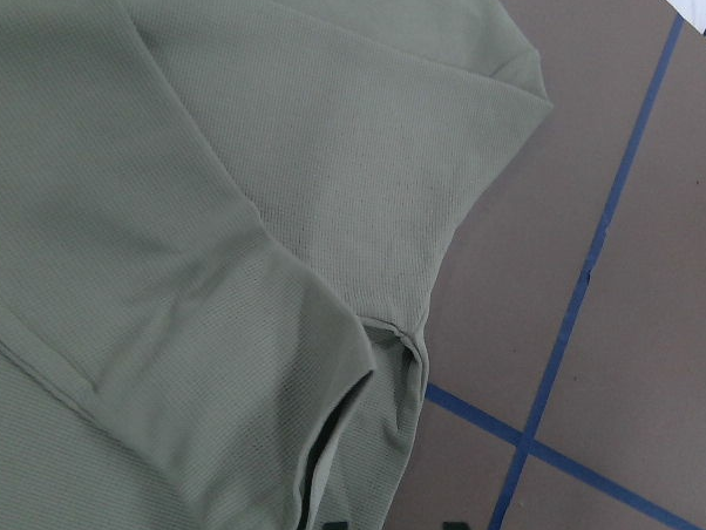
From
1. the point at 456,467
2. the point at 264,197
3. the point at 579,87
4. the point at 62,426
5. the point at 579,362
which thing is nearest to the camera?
the point at 62,426

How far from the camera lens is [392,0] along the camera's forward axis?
0.366 m

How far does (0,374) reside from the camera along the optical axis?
25.5cm

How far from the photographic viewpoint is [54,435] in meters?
0.260

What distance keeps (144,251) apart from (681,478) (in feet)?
1.368

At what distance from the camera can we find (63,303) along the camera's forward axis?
0.878 feet

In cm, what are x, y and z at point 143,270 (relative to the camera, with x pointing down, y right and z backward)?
(0.3, -10.8, -28.3)

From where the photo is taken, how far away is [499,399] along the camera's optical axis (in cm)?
35.9

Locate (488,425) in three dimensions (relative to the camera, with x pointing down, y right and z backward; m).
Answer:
(0.104, 0.088, -0.353)

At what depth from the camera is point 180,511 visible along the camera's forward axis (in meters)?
0.277

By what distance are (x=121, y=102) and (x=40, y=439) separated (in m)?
0.172

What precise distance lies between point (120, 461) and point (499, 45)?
0.362 meters

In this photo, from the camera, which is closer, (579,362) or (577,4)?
(579,362)

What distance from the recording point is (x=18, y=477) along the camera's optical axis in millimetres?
253

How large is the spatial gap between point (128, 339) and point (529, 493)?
268 mm

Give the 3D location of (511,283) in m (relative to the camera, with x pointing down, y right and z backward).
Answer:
(0.012, 0.109, -0.375)

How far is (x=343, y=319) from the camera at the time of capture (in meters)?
0.313

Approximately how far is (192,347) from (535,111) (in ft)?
0.952

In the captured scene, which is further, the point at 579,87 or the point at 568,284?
the point at 579,87

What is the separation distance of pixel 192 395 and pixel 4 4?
0.219 m

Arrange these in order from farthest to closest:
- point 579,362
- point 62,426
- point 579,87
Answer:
point 579,87
point 579,362
point 62,426

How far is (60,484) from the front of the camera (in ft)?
0.848

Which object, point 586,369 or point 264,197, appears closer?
point 264,197
